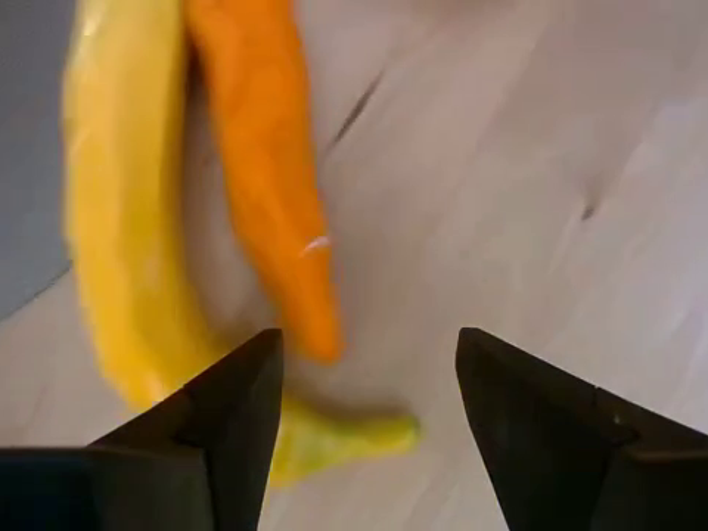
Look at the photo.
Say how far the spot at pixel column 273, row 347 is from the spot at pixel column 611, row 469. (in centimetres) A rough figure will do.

6 cm

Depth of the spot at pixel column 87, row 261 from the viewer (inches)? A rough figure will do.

6 in

